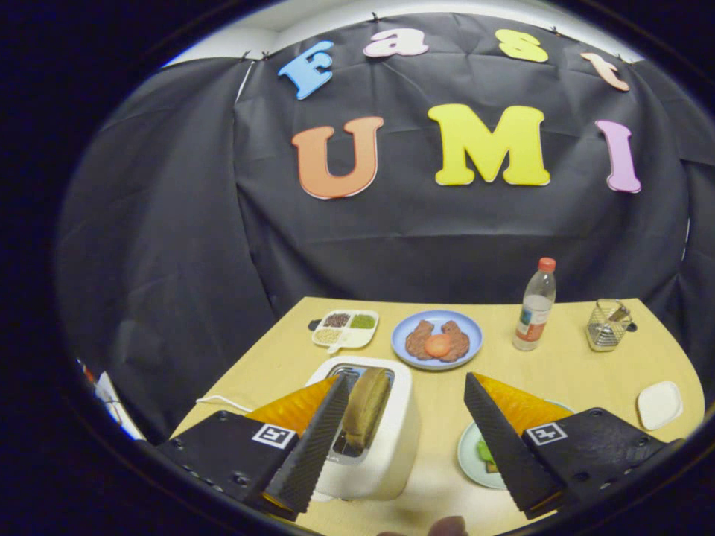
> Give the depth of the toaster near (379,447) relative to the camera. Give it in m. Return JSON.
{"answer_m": 0.151}
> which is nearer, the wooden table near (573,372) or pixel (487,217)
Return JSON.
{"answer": "wooden table near (573,372)"}
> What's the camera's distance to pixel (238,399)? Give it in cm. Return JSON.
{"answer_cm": 40.8}
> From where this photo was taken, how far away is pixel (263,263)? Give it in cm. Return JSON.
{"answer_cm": 89.5}
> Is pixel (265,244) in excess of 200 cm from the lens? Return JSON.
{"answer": false}
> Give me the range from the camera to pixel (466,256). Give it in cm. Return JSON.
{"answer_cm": 69.7}
